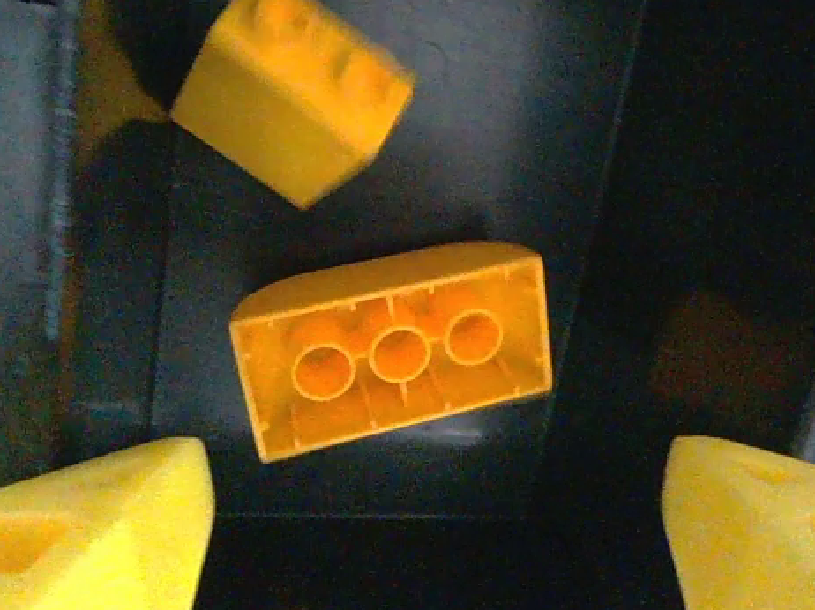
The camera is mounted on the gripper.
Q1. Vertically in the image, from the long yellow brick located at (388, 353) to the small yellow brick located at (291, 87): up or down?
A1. Up.

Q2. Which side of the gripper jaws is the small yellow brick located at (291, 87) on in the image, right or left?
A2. Left.

